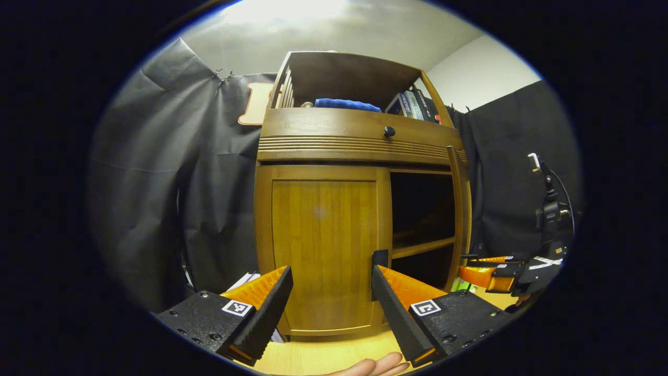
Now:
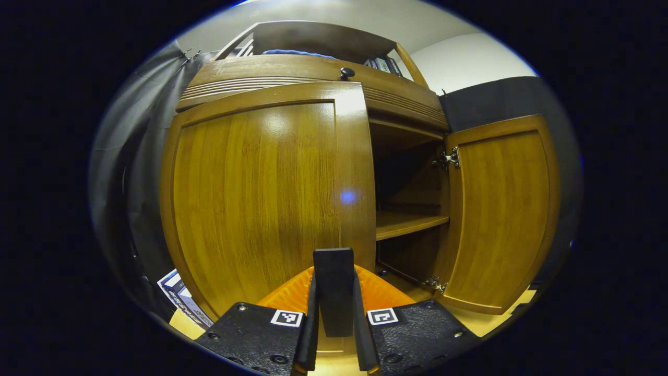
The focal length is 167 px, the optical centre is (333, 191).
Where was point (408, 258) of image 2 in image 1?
[431, 270]
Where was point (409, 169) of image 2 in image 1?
[435, 197]
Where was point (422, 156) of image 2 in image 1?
[445, 187]
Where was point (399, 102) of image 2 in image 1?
[427, 151]
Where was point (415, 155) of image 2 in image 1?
[439, 186]
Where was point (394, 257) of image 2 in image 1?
[419, 269]
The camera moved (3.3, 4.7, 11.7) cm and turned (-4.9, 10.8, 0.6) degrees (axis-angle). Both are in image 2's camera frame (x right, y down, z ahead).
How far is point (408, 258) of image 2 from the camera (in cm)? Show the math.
In image 1: (431, 270)
Lens distortion: too large to triangulate
Depth ≈ 45.6 cm
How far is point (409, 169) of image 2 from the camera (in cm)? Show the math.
In image 1: (435, 197)
Lens distortion: too large to triangulate
Depth ≈ 45.1 cm
